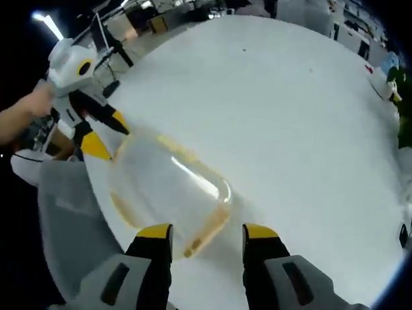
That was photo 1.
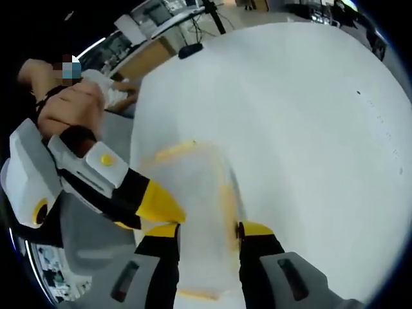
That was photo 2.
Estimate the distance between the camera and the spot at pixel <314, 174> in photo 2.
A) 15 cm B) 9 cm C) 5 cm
A

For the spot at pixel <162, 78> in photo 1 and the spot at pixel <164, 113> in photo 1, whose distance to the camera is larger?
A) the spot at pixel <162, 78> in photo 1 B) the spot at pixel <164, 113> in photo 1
A

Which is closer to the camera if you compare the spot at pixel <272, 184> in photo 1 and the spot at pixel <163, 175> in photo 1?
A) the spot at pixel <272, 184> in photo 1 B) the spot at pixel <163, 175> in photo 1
A

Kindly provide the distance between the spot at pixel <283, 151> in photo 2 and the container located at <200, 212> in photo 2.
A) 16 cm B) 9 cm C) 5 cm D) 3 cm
A

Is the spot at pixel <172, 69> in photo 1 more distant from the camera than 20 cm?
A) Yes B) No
A

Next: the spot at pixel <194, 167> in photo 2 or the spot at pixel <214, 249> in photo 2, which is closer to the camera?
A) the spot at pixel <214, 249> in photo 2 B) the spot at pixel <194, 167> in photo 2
A

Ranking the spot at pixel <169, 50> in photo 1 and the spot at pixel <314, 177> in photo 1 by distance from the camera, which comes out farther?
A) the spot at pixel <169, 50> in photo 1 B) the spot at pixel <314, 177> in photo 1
A

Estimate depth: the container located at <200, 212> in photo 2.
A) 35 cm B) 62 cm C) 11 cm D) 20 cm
D

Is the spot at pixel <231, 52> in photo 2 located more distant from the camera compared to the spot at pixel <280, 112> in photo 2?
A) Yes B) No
A

